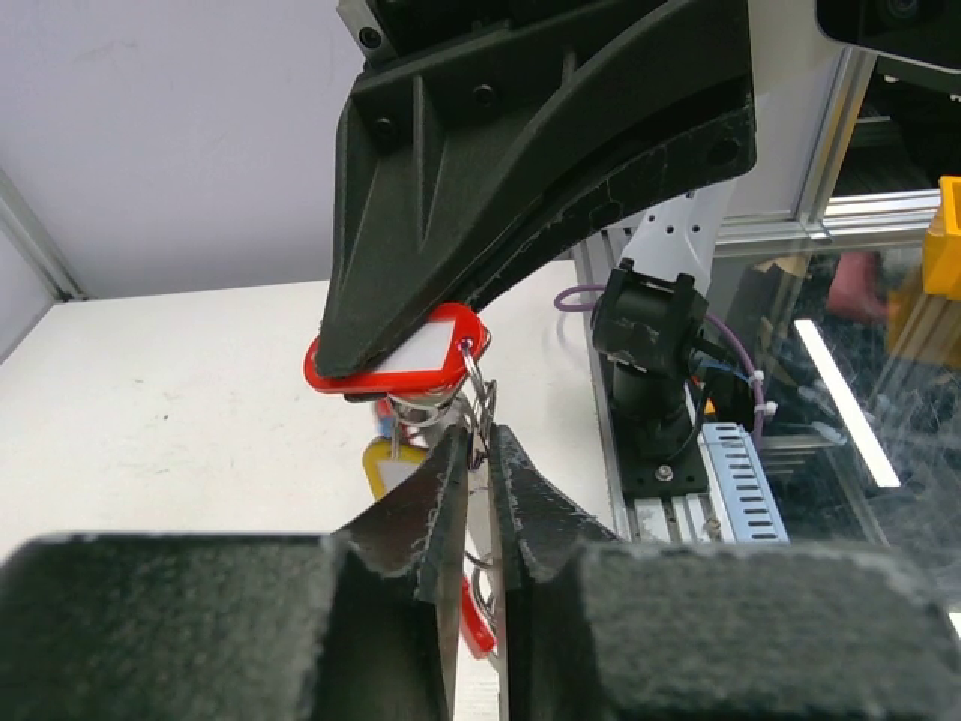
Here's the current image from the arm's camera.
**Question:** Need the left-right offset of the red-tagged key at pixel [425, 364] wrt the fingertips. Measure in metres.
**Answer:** Something like 0.012 metres to the left.

